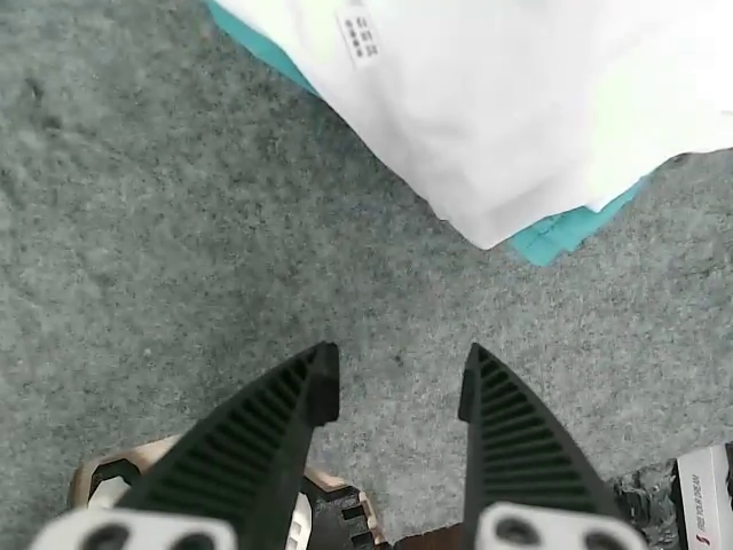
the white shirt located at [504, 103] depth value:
137 mm
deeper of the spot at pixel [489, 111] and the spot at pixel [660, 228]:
the spot at pixel [660, 228]
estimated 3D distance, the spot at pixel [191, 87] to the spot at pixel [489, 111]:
129 mm
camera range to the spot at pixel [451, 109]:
136 mm
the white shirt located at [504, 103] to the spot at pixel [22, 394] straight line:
234 mm
